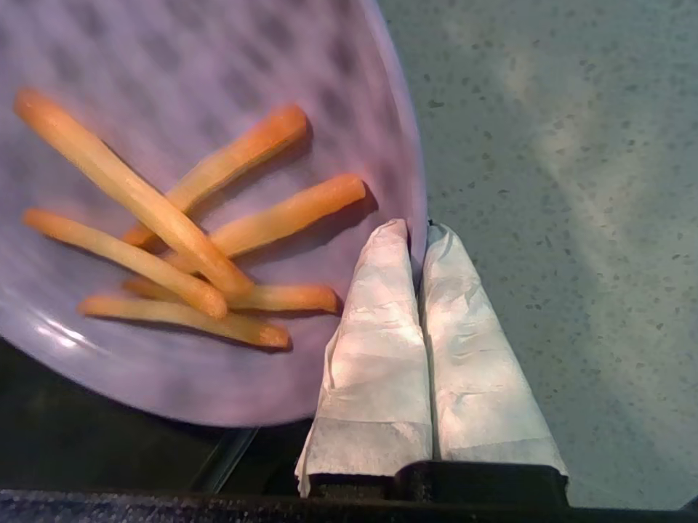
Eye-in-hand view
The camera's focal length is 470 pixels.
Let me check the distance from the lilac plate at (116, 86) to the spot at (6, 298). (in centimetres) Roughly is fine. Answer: 11 cm
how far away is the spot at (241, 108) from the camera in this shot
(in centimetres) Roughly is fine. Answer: 17 cm
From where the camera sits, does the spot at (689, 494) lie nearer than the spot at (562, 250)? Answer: no
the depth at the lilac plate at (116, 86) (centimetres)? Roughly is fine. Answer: 17 cm
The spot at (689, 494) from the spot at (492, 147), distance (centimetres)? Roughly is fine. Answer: 21 cm
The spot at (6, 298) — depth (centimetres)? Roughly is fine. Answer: 21 cm
